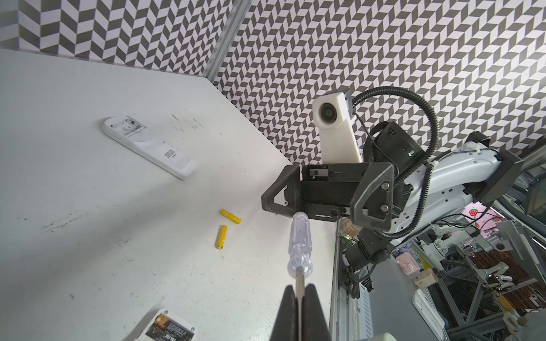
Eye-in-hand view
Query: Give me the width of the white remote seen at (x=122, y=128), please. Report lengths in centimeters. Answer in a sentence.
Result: The breadth of the white remote seen at (x=122, y=128) is about 4.6 centimeters.
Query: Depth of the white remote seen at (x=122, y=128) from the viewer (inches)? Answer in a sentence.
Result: The white remote seen at (x=122, y=128) is at a depth of 12.9 inches.
